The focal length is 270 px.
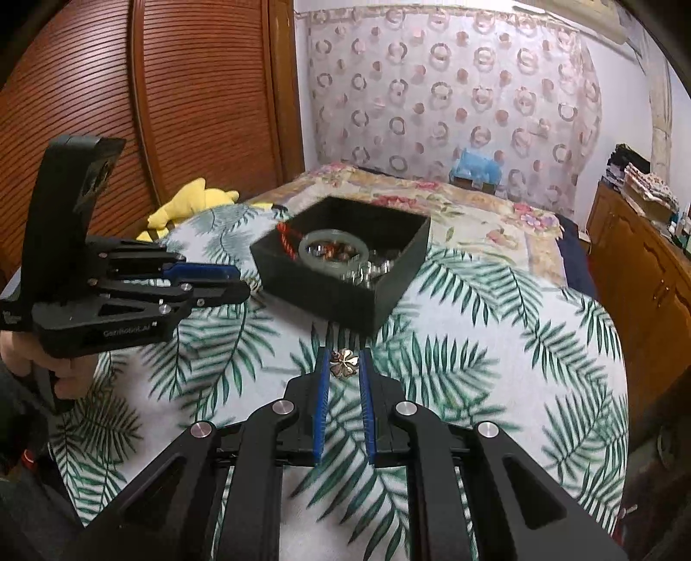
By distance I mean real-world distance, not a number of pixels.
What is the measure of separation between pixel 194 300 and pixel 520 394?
0.778 ft

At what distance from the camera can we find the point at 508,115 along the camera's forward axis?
128.8cm

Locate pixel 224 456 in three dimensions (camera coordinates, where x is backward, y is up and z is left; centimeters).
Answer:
(-6.2, -4.9, 3.6)

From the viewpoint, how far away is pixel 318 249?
0.27m

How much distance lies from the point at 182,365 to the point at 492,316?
290mm

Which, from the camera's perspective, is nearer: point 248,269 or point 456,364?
point 456,364

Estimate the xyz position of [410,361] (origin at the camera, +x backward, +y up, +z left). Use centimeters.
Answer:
(-19.6, -5.4, -5.1)

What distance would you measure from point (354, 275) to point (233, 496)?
20.8 centimetres

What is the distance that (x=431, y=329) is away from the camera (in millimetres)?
219

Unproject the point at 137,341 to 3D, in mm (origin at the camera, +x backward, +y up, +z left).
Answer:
(-98, -24, 99)

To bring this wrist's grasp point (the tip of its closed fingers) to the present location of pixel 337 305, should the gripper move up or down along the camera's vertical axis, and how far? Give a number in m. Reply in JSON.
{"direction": "up", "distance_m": 0.025}

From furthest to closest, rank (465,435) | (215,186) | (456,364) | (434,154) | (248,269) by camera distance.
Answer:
(434,154)
(215,186)
(248,269)
(456,364)
(465,435)

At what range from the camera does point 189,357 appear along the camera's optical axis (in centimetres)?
20.8

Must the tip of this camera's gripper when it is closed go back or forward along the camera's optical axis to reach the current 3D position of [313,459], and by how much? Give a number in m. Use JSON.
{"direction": "back", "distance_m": 0.063}

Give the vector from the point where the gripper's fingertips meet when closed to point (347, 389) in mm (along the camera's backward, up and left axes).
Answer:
(-54, -34, -1)

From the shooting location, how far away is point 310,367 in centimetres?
19.9

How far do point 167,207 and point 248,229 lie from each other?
46.0cm

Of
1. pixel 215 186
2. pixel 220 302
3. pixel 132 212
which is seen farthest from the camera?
pixel 215 186

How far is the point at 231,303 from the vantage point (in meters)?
0.17

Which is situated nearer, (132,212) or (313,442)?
(313,442)

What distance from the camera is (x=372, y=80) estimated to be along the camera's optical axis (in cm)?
155.9

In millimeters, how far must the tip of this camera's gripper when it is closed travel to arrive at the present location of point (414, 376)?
81

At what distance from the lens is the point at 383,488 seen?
0.13 metres

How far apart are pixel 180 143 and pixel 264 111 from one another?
50.4 centimetres

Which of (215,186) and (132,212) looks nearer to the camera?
(132,212)

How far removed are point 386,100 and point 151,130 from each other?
1.67m

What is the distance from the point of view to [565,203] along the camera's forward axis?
1.37 m
